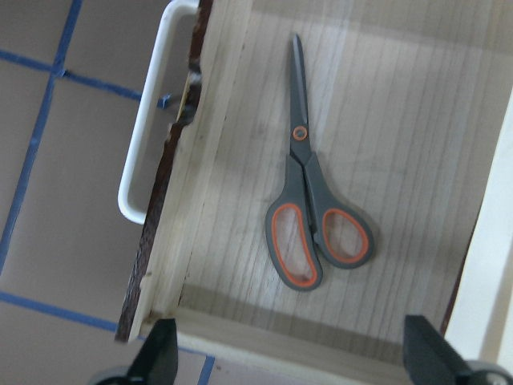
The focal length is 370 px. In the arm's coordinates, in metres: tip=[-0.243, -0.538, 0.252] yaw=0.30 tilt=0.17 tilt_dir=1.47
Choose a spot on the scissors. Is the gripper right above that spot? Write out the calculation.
Scissors: pixel (307, 196)
Going straight down, the gripper lands at: (265, 274)
Offset right in the image: about 0.033 m
Offset up in the image: about 0.061 m
Image right, in the arm's axes = (cos(yaw), sin(yaw)) = (cos(0.30), sin(0.30)) = (0.955, 0.296)
Image up, in the arm's axes = (-sin(yaw), cos(yaw)) = (-0.296, 0.955)
Move = offset right * image right + offset up * image up = 0.033 * (0.955, 0.296) + 0.061 * (-0.296, 0.955) = (0.013, 0.068) m
Goal = tip + move = (-0.243, -0.538) + (0.013, 0.068) = (-0.230, -0.470) m
Length of the move = sqrt(0.013^2 + 0.068^2) = 0.069 m
Lined up (within 0.02 m)? 0.069 >= 0.02, so no
